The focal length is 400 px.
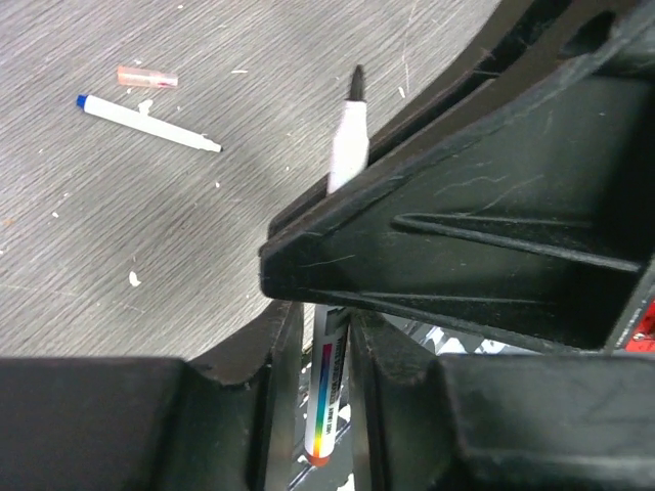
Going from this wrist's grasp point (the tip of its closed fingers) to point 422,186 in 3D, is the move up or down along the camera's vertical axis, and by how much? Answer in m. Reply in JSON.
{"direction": "up", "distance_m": 0.029}

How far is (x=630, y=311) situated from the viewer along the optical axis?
0.08m

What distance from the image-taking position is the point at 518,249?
83 millimetres

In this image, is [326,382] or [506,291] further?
[326,382]

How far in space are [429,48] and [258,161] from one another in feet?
0.55

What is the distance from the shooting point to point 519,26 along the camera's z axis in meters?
0.09

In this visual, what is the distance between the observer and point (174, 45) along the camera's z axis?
0.25m

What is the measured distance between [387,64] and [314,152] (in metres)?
0.09

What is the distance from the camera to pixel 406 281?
9.4cm

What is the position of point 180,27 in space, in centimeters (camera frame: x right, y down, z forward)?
(-9.3, -13.9, 25.0)

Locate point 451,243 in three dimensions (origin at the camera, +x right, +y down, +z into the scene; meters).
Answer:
(0.027, -0.001, 0.088)

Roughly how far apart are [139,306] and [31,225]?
76mm

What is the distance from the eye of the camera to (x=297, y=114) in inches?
11.07

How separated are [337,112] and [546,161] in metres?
0.23

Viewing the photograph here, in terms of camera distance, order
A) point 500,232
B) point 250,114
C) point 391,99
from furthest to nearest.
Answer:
point 391,99, point 250,114, point 500,232

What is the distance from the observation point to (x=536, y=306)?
0.315 feet

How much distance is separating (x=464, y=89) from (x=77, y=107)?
233mm

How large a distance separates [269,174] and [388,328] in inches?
7.78

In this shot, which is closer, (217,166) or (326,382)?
(326,382)

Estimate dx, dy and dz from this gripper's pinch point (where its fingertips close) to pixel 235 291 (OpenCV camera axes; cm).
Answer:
(-6.1, 1.3, 12.4)

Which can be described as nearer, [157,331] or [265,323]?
[265,323]

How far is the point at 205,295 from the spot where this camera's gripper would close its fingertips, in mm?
142

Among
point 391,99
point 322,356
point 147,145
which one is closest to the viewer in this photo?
point 322,356

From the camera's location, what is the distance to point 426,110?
3.69 inches

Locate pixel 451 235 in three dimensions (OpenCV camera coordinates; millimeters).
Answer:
(26, -3, 84)

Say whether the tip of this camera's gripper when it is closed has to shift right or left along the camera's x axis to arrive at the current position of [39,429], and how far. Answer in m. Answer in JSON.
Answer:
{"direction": "left", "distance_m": 0.020}

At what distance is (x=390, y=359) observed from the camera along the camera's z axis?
0.264 ft
